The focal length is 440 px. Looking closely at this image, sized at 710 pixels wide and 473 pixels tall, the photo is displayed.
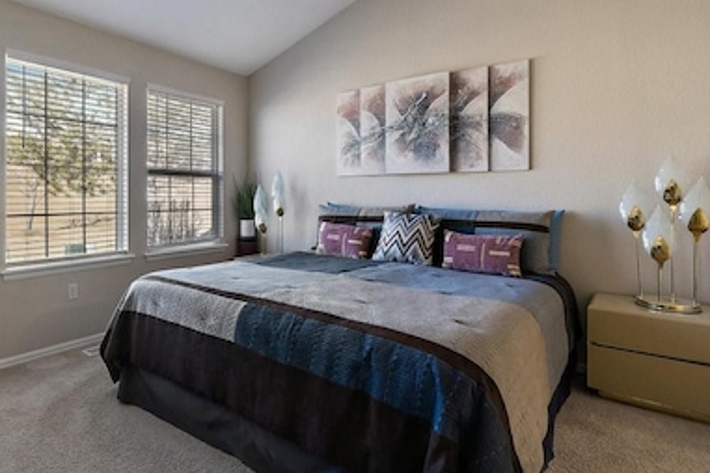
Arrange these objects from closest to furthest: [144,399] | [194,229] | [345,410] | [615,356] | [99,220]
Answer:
1. [345,410]
2. [144,399]
3. [615,356]
4. [99,220]
5. [194,229]

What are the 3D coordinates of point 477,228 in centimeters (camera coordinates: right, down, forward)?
(80, -8, 319)

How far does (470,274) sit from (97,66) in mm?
3113

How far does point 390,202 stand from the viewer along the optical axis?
380 centimetres

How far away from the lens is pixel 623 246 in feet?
10.1

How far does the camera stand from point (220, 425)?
201 centimetres

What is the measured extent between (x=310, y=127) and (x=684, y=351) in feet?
9.99

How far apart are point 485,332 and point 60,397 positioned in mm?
2305

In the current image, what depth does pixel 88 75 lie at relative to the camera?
3034 millimetres

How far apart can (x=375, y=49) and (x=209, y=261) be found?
2.48m

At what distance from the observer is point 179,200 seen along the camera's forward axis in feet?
12.9

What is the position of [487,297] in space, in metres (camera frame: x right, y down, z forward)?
(0.59, 0.27, 2.24)

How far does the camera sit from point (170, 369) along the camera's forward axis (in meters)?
2.11

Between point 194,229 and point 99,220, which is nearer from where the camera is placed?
point 99,220

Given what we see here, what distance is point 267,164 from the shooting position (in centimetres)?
442

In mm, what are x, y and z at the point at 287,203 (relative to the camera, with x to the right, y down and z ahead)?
(-701, -341, 4286)

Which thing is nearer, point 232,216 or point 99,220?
point 99,220

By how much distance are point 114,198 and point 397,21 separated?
2780mm

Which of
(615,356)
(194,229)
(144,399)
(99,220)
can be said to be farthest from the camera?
(194,229)

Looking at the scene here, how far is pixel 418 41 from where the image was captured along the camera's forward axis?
3547mm

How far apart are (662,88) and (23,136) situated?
4.14m

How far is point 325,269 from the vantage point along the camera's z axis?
2827 millimetres

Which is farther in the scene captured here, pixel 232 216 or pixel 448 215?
pixel 232 216
